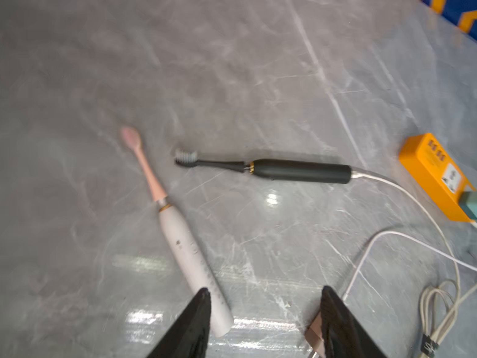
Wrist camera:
1. Need the left-right offset of the charging plug located at x=313, y=335 wrt the fingertips. [cm] Use signs: + is right.
+5.6
2. does the white-and-pink electric toothbrush located at x=190, y=258 fall within 6cm of gripper tips
No.
3. Give the along-axis distance from the fingertip plane to the charging plug located at x=313, y=335. [cm]
8.3
4. Vertical misalignment, gripper frame, to the charging plug located at x=313, y=335: how much and which way? [cm] Use signs: + is up.
-18.4
